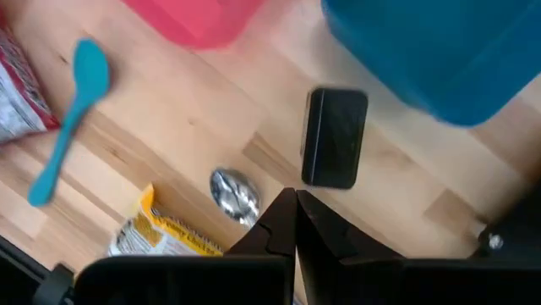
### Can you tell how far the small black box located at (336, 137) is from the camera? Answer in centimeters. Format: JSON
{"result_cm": 15.6}

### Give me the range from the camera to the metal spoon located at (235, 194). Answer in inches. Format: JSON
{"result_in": 9.5}

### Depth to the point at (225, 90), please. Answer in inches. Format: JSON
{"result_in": 9.3}

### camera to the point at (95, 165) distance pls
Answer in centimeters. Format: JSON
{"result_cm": 26.2}

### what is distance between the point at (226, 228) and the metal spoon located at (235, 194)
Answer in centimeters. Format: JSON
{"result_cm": 4.3}

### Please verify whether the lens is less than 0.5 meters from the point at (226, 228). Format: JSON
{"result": true}

